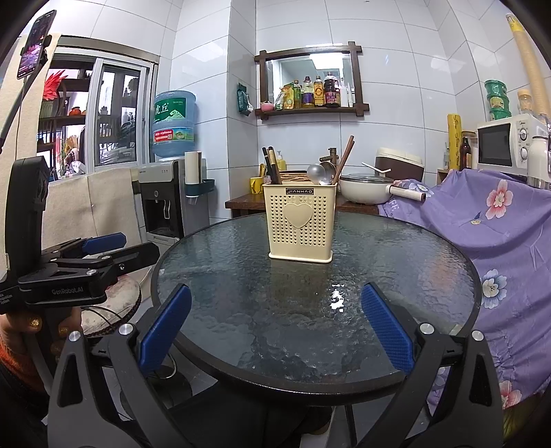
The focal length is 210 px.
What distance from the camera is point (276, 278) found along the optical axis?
1.239ft

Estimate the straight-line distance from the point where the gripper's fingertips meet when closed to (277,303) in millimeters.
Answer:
197

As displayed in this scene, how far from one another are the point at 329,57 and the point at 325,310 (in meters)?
1.583

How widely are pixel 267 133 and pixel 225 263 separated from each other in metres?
1.245

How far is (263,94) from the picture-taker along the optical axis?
134.3cm

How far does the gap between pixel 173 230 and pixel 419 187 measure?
127.0 cm

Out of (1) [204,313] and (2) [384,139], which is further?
(2) [384,139]

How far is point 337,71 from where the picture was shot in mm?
1148

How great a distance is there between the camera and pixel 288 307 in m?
0.296

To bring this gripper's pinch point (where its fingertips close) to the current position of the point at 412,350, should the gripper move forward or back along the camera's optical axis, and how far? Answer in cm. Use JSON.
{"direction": "back", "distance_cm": 7.2}

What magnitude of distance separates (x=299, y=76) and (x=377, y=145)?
0.734m

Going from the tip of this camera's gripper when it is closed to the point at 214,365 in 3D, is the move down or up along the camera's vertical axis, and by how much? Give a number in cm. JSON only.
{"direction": "down", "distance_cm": 11.5}

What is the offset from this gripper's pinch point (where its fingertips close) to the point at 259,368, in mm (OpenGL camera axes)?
(-18, -120, -60)

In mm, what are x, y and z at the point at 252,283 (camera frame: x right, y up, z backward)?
(-40, -106, -364)

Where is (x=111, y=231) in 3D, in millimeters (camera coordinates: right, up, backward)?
(-919, -42, -929)

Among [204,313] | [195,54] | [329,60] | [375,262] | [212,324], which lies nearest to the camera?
[212,324]

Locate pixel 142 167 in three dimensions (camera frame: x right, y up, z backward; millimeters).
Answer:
(-766, 322, -1024)

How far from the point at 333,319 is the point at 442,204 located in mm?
823

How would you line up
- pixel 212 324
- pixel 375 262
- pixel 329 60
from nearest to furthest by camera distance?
pixel 212 324, pixel 375 262, pixel 329 60

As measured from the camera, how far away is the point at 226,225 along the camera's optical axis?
717mm

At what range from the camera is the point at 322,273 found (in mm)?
386

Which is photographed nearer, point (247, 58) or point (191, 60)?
point (191, 60)

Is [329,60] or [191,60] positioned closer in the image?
[191,60]

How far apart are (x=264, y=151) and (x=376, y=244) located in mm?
361

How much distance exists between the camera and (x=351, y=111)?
3.847ft

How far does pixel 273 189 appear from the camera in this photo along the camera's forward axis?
412mm

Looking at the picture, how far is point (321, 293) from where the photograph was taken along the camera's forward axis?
0.326 metres
